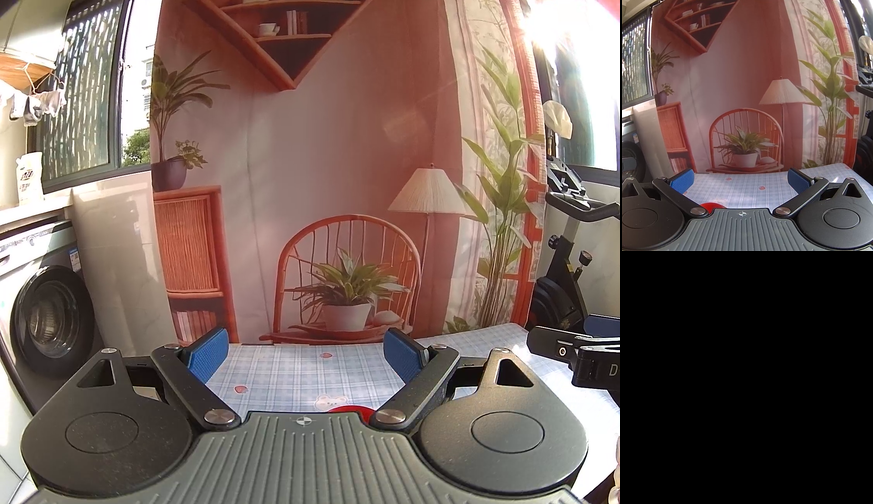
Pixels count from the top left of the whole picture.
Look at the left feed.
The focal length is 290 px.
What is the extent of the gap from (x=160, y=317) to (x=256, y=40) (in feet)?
3.829

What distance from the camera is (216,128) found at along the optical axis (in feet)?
2.126

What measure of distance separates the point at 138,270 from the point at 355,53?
3.858ft

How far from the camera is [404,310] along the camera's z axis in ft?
2.693

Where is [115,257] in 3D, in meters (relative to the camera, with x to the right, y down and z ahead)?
(-0.862, -0.025, 1.120)

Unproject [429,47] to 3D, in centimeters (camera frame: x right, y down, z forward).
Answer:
(34.6, -59.5, 57.8)

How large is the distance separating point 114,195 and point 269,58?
2.927 feet

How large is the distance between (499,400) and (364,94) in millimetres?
740

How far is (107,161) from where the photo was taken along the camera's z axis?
1.095 m

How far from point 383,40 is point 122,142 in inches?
46.98

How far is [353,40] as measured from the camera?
0.580 m

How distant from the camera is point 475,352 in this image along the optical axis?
24.45 inches

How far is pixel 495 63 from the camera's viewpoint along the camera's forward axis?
1.909 ft

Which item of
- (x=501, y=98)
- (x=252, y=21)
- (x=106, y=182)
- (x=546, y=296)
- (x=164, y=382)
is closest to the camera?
(x=164, y=382)

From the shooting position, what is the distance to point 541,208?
721mm

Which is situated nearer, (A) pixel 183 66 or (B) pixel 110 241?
(A) pixel 183 66

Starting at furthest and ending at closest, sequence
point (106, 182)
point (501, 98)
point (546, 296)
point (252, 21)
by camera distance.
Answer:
1. point (106, 182)
2. point (546, 296)
3. point (501, 98)
4. point (252, 21)

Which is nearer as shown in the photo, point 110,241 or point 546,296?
point 546,296

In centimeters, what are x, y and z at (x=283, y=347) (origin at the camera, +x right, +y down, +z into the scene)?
(-5.4, 21.6, 72.0)

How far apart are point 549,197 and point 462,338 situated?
0.511 m

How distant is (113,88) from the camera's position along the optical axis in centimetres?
97.1

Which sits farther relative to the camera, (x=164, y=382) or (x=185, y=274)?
(x=185, y=274)

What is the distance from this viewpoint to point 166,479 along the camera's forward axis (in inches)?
1.46
